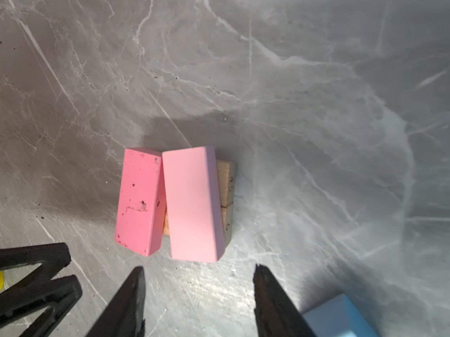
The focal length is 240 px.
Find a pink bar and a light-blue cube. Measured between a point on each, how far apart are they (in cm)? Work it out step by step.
Pink bar: at (197, 239), depth ≈ 13.7 cm
Light-blue cube: at (338, 324), depth ≈ 11.3 cm
Offset in the image plane ≈ 7.2 cm
Depth offset = 13.7 − 11.3 = 2.4 cm
Distance = √(offset in the image plane² + depth offset²) = √(7.2² + 2.4²) = 7.6 cm
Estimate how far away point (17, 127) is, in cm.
25.9
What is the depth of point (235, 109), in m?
0.16
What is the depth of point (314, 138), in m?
0.14
